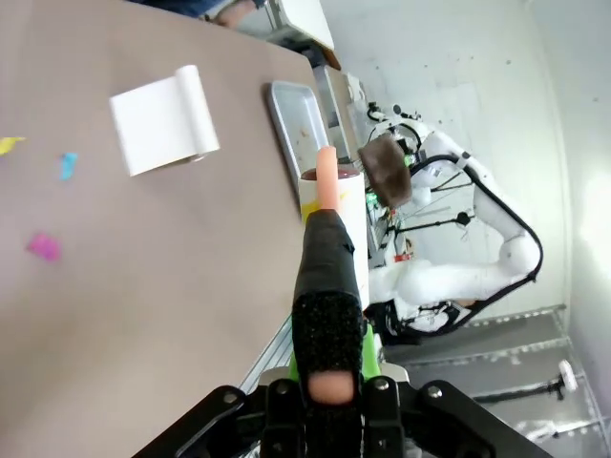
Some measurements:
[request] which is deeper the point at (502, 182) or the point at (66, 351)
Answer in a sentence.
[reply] The point at (502, 182), it's more distant.
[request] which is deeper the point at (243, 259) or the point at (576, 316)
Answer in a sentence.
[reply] The point at (576, 316), it's more distant.
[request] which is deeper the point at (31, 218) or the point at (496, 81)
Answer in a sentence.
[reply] The point at (496, 81), it's more distant.
